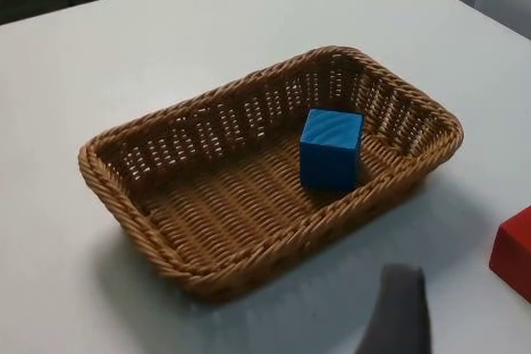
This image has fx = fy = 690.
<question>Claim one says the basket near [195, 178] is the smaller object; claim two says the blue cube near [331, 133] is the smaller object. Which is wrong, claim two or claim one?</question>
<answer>claim one</answer>
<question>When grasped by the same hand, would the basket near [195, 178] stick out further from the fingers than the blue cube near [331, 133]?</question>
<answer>yes</answer>
